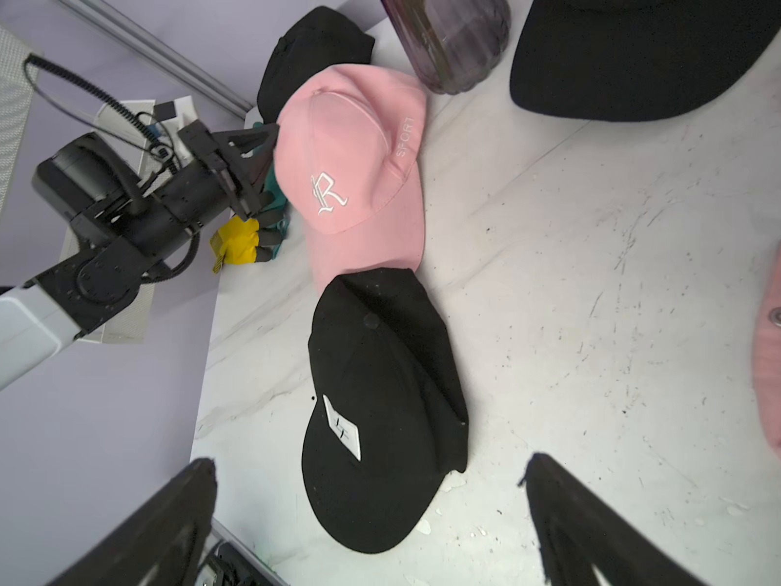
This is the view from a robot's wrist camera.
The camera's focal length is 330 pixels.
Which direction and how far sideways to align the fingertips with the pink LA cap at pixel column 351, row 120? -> Left by 2.2 cm.
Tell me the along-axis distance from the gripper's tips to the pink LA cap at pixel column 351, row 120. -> About 35.4 cm.
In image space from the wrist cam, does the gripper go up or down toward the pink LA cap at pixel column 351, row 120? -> Up.
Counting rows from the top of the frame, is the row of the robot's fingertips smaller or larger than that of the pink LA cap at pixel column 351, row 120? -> Larger.
